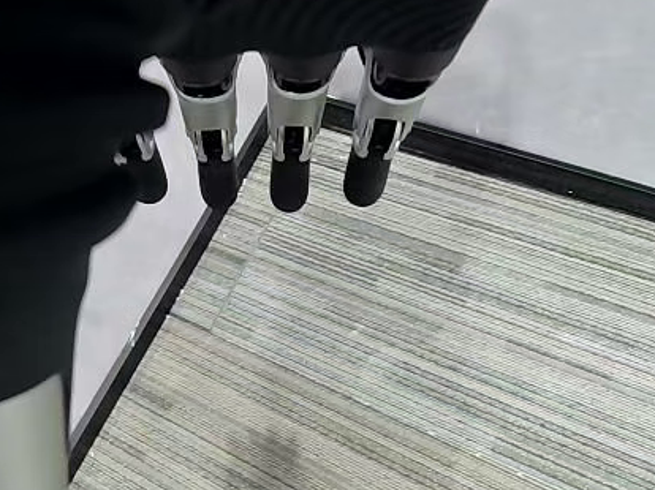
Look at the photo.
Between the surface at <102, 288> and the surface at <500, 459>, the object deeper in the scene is the surface at <500, 459>.
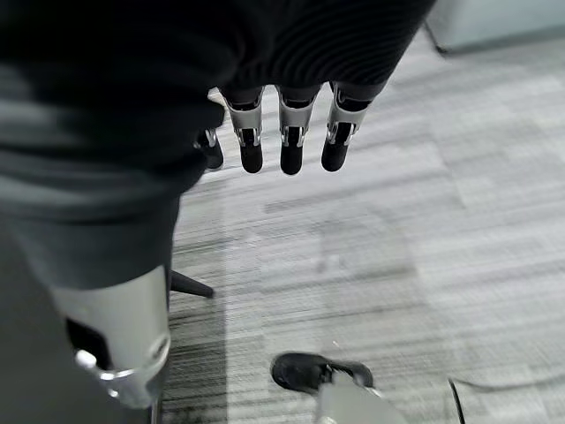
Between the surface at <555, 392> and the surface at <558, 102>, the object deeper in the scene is the surface at <558, 102>.
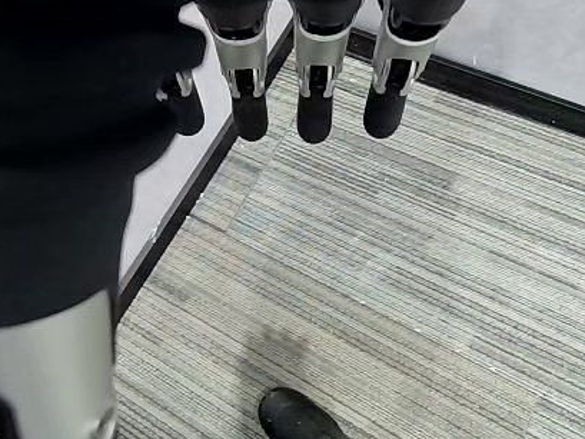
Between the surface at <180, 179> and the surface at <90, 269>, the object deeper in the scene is the surface at <180, 179>.
